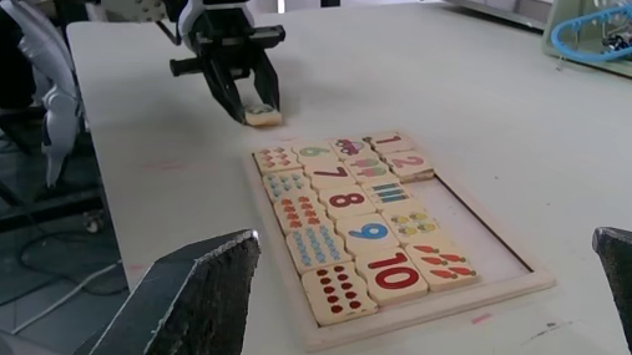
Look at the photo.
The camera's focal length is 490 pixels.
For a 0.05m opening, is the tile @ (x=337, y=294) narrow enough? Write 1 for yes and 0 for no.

1

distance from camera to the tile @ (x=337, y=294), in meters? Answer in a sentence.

The camera sees the tile @ (x=337, y=294) at a depth of 0.225m.

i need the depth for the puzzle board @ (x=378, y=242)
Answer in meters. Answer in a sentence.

Relative to the camera, the puzzle board @ (x=378, y=242) sits at a depth of 0.261m.

